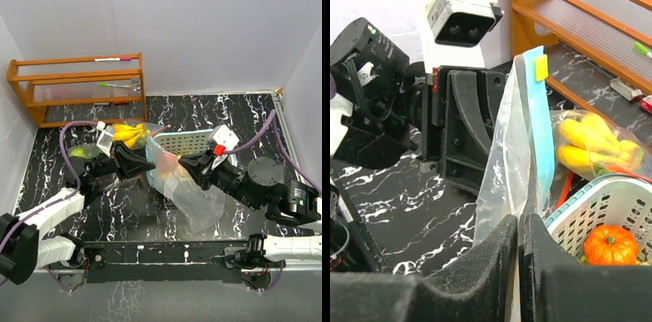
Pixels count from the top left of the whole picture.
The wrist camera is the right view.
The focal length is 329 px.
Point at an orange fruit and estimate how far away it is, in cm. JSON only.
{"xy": [609, 245], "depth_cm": 47.5}
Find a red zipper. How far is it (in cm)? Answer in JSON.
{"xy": [646, 180], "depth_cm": 46.9}
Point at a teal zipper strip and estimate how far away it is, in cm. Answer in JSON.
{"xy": [538, 137], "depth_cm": 17.1}
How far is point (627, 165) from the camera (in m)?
0.523
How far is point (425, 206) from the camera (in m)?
0.611
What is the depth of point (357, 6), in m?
0.609
